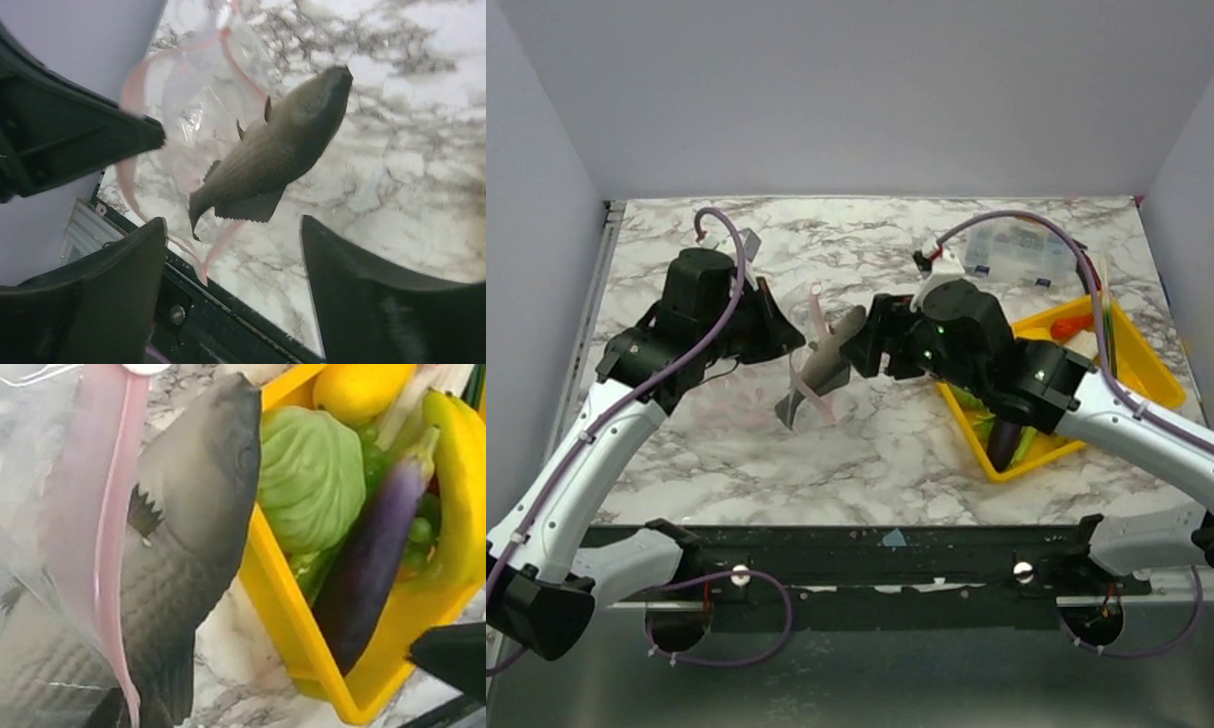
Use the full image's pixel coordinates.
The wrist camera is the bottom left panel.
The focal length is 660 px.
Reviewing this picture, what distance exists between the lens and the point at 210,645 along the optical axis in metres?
0.47

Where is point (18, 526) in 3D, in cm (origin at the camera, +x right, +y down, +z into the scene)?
(-13.5, -1.2, 38.7)

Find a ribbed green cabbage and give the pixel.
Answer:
(310, 475)

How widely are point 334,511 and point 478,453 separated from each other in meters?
0.15

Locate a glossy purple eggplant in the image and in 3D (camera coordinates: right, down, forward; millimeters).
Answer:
(373, 557), at (92, 9, 489)

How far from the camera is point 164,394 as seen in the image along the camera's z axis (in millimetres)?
461

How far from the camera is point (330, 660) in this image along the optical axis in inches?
18.37

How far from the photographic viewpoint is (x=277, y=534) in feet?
1.45

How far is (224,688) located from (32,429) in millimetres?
227

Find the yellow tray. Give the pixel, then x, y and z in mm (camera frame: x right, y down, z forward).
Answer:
(381,675), at (107, 101, 517)

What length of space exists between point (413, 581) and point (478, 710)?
0.22 m

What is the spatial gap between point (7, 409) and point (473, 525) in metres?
0.34

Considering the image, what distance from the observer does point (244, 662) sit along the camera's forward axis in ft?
1.63

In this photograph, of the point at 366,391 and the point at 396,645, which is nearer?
the point at 366,391

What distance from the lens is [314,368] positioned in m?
0.47

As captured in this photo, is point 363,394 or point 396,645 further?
point 396,645

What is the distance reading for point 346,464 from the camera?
0.45m

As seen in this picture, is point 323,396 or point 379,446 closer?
point 323,396

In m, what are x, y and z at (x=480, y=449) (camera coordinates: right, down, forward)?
(0.178, -0.071, 0.535)

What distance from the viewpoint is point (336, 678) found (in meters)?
0.47
